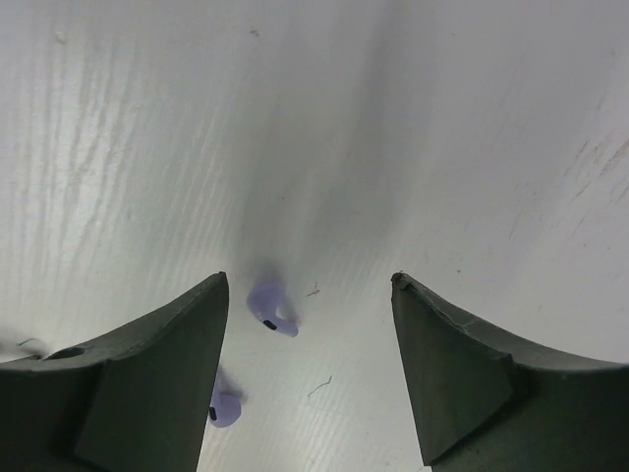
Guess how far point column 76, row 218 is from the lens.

5.7 inches

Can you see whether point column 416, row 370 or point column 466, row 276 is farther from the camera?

point column 466, row 276

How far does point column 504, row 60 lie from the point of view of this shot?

5.9 inches

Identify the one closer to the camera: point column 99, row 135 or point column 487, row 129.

point column 99, row 135

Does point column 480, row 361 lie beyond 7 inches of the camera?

no

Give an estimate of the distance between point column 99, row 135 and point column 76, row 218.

1.3 inches

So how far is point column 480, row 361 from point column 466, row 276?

4.9 inches

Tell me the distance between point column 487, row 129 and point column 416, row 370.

4.1 inches

